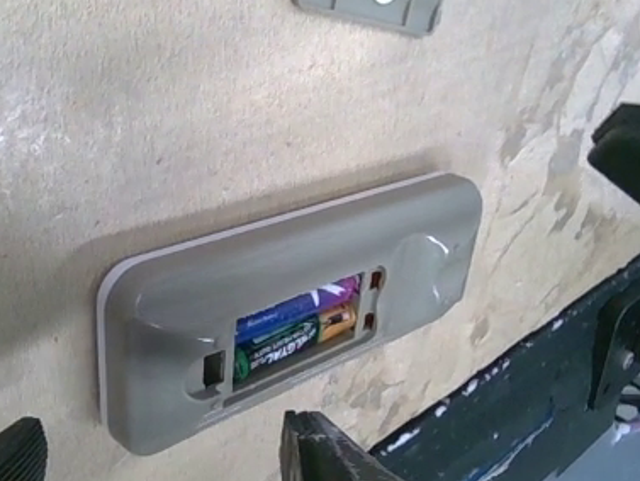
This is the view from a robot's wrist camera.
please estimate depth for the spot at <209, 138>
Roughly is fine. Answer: About 17 cm.
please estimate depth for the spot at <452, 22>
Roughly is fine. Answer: About 22 cm.
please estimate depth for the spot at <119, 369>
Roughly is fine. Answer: About 15 cm.
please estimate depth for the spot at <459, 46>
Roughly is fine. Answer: About 23 cm.
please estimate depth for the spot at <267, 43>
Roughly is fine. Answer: About 17 cm.
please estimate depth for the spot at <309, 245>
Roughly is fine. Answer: About 18 cm.
